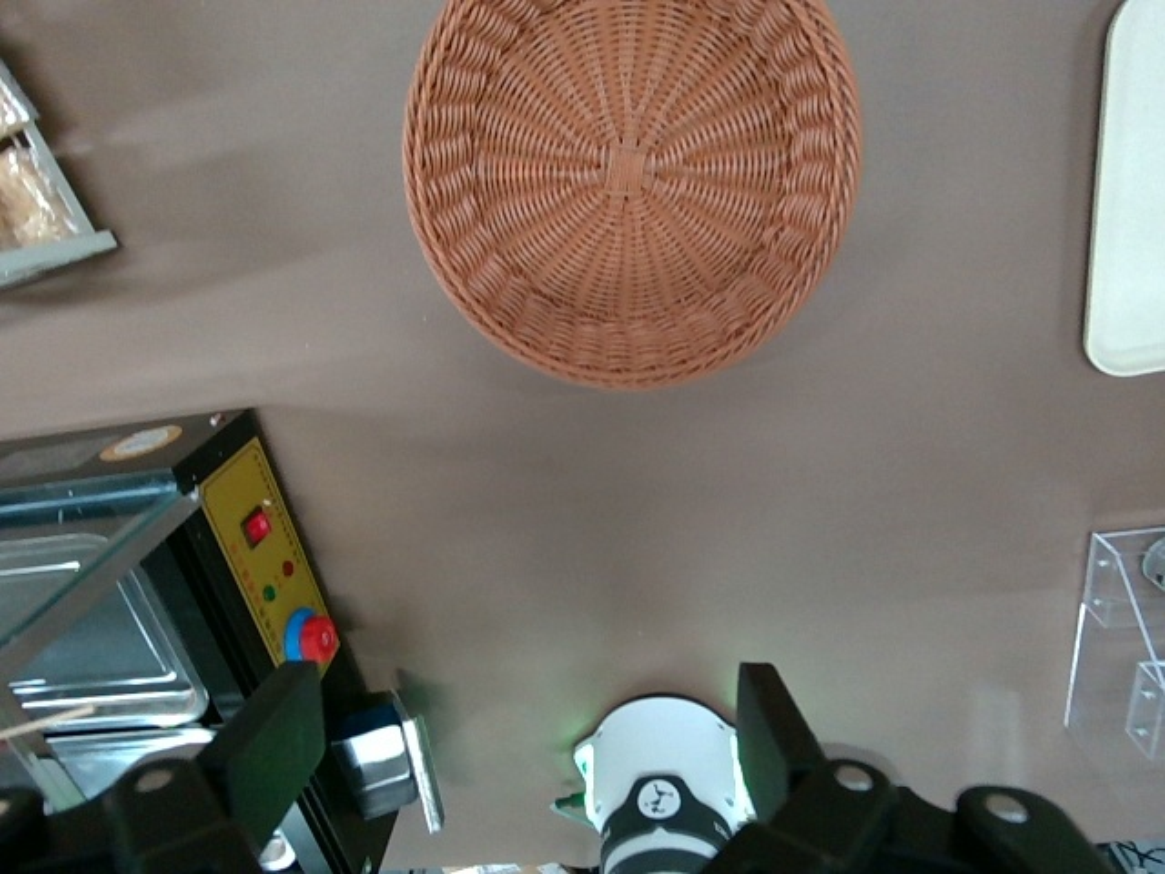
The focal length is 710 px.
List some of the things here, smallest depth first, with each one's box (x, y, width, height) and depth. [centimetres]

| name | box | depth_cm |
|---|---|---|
| round wicker basket | [404, 0, 457, 388] | 49.8 |
| silver metal tray | [0, 534, 208, 198] | 59.9 |
| silver metal tray | [49, 728, 164, 70] | 64.4 |
| clear acrylic holder | [1065, 528, 100, 282] | 67.3 |

